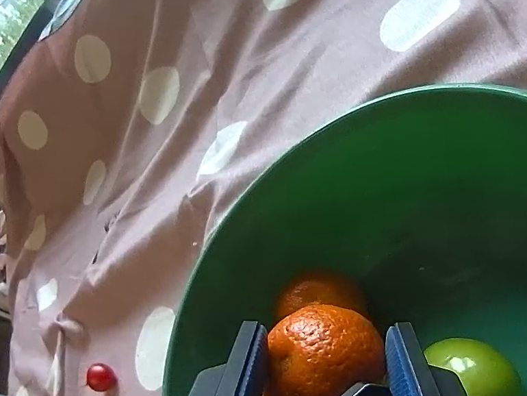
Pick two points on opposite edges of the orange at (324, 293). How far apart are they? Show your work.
Physical span ≈ 4.0 cm
Edge pixels: (278, 296), (361, 291)
Span in the image = √((361 - 278)² + (296 - 291)²) = 83 px
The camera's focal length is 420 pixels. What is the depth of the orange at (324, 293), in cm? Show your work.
Depth = focal length · physical span / span in the image = 420 · 4.0 / 83 = 20.2 cm
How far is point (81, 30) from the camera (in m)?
0.476
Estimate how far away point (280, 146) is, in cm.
30.5
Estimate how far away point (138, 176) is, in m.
0.461
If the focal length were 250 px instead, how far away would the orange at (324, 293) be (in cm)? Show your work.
Depth = focal length · physical span / span in the image = 250 · 4.0 / 83 = 12.0 cm
